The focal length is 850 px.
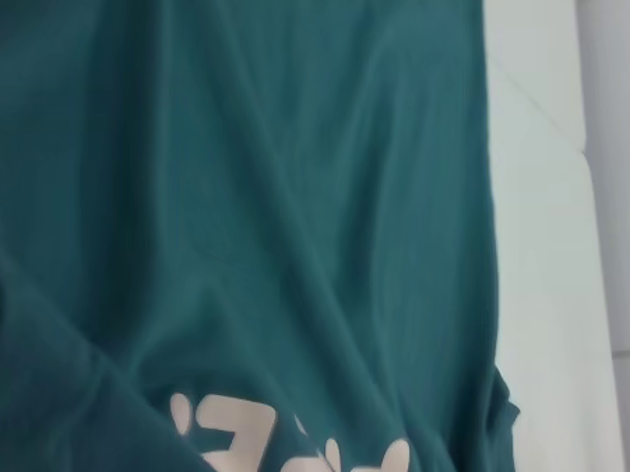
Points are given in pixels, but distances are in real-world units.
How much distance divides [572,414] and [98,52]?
1.739 ft

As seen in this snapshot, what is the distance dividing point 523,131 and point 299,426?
0.43m

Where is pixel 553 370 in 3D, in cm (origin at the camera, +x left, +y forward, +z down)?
(-17.8, 65.3, 10.1)

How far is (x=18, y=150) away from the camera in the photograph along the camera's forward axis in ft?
0.76

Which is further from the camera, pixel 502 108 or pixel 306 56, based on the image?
pixel 502 108

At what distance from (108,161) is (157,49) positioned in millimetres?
42

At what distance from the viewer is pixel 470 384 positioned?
463 mm

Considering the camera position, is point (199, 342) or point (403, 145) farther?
point (403, 145)

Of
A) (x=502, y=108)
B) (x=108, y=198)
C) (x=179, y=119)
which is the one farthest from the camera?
(x=502, y=108)

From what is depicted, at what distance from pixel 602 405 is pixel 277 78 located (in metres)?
0.53

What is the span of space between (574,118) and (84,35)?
658mm

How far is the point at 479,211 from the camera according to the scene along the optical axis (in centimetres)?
53.7

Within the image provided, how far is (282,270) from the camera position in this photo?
0.33 meters

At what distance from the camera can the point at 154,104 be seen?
267mm

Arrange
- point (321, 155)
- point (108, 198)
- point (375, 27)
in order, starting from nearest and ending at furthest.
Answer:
point (108, 198) < point (321, 155) < point (375, 27)

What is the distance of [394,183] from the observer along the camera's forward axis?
1.462ft

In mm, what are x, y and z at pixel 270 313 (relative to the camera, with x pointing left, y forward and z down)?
(17, 320, 29)

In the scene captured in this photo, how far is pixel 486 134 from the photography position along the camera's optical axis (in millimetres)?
570

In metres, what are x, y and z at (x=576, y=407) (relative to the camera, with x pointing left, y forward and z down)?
(-0.206, 0.693, 0.136)

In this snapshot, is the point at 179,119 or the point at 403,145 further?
the point at 403,145

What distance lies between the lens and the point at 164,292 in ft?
0.79

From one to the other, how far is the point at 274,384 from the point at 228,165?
8.2 cm

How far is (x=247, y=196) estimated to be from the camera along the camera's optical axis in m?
0.32
